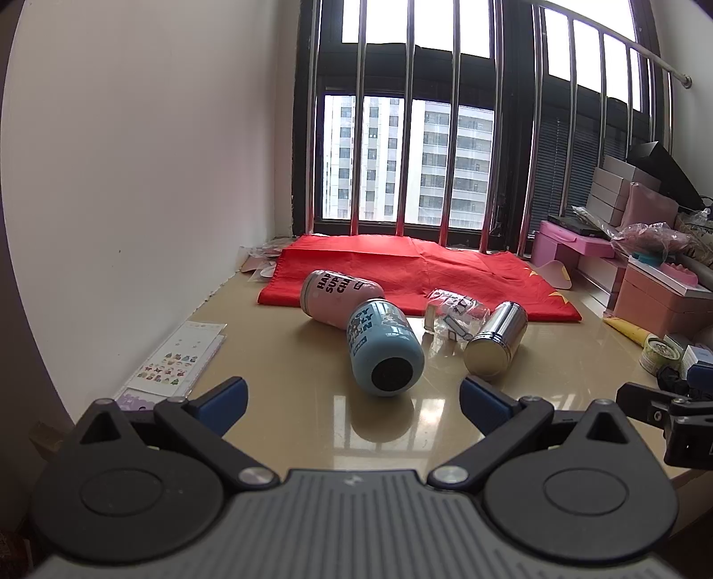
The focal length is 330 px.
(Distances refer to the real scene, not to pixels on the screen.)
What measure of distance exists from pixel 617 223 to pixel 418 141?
2.013 feet

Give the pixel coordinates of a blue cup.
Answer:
(384, 354)

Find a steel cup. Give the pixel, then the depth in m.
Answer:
(496, 344), 0.374 m

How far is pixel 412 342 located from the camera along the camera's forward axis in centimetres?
34.6

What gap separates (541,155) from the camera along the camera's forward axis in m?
0.871

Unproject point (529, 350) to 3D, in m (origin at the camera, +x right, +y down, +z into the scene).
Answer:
(0.272, 0.082, 0.464)

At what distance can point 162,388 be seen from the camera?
1.136ft

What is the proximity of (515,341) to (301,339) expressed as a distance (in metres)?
0.301

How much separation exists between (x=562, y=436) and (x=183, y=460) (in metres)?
0.100

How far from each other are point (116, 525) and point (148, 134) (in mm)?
468

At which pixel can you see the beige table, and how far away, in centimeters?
(290, 401), 35.7 centimeters

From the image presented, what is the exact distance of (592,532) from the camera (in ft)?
0.113

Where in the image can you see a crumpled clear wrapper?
(452,312)

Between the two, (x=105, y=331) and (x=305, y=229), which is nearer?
(x=105, y=331)

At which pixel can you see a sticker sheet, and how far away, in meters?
[178,361], 0.397 meters

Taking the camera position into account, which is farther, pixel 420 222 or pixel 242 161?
pixel 420 222

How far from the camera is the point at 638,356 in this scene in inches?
17.04

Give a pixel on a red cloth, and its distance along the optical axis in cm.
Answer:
[401, 272], 67.7 cm

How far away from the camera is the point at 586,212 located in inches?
30.68

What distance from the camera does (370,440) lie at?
311 millimetres

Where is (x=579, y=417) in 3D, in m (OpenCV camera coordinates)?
(0.068, 0.036, 0.079)

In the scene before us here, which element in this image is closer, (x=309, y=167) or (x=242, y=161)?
(x=242, y=161)

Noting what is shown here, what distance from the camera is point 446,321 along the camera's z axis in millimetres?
472
